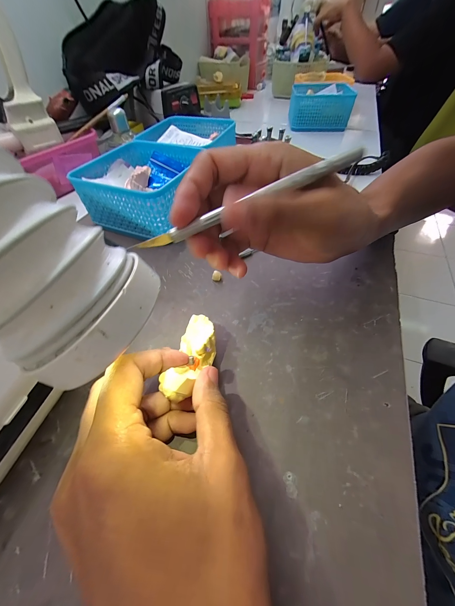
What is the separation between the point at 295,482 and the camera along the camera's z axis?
0.431 feet

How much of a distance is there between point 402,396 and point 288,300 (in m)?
0.11

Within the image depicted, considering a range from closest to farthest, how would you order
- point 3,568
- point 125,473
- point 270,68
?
point 125,473, point 3,568, point 270,68

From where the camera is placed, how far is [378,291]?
0.724ft

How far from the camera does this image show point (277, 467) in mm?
136

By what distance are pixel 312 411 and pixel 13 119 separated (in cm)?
50.9

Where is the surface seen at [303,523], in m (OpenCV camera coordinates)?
(0.041, 0.119, 0.121)

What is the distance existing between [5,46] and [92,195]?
0.778ft

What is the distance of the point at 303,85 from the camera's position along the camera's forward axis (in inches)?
21.48

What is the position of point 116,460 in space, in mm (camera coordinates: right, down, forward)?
(-40, 58, 82)

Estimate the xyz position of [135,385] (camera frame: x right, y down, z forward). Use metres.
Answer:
(-0.045, 0.040, 0.109)

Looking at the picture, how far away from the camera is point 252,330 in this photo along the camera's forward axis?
0.20 m

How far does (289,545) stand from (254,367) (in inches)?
3.80

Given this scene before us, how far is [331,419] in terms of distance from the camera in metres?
0.15

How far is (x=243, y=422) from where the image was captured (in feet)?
0.50

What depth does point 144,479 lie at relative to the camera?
0.266 feet

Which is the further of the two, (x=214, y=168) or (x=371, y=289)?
(x=371, y=289)

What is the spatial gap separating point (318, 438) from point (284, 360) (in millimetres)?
56

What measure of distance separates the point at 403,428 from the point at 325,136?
2.006 ft

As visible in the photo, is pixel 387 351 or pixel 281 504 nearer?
pixel 281 504

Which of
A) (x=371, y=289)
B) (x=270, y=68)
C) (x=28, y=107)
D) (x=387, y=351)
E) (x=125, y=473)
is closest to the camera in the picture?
(x=125, y=473)

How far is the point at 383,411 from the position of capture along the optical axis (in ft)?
0.51

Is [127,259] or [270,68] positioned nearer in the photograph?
[127,259]
